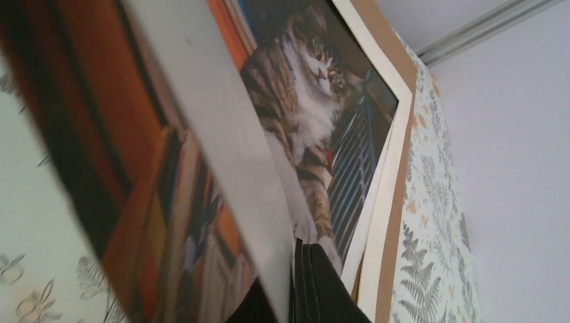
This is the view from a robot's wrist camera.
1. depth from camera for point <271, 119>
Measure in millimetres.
207 mm
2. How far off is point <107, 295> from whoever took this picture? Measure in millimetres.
117 mm
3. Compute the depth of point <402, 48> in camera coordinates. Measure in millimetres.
450 mm
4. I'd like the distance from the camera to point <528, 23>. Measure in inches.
18.3 in
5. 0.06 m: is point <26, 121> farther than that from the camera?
yes
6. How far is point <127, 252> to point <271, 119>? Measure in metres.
0.123 m
